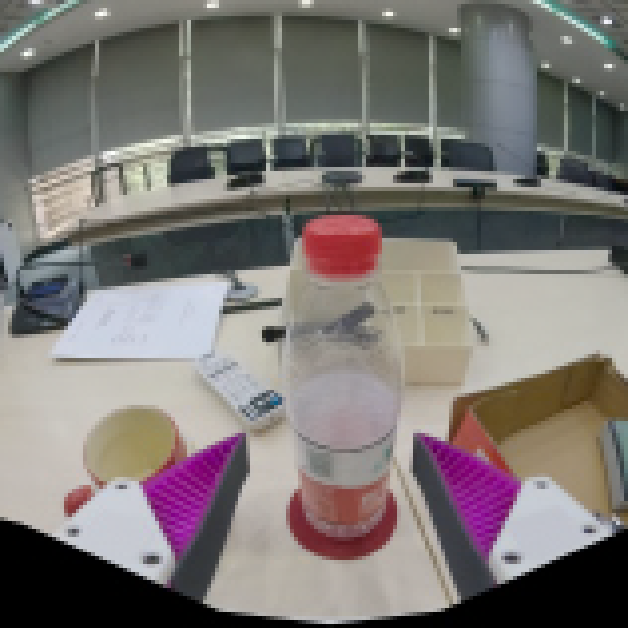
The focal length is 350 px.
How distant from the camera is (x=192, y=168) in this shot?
4011mm

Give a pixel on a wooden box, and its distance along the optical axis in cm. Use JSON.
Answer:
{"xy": [427, 315], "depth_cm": 39.5}

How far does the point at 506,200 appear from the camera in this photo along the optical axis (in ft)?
5.574

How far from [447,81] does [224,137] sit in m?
3.928

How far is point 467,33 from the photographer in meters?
2.911

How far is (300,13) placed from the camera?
11.799 ft

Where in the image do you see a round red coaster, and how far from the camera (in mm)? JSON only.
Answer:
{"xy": [343, 546], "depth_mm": 219}

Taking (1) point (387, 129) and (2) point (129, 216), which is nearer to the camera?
(2) point (129, 216)

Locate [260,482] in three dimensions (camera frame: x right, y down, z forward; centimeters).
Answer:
(-4.9, 15.0, 28.1)

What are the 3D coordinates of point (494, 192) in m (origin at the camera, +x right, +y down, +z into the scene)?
(1.000, -0.676, 1.661)

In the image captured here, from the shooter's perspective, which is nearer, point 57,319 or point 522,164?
point 57,319

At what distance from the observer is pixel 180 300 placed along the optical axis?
22.55 inches

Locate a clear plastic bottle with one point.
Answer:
(343,383)

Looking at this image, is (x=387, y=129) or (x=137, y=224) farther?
(x=387, y=129)

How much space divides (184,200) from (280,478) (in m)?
1.627

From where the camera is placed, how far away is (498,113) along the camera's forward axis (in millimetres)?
3150

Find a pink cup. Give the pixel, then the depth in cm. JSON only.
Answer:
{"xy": [133, 451], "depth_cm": 20.0}

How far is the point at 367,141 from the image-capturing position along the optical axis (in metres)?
4.661

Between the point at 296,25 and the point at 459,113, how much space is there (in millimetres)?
3250

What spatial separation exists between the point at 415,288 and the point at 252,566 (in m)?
0.357

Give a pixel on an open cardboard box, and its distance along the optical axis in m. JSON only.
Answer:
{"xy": [594, 435], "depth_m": 0.266}

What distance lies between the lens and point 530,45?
258.6cm
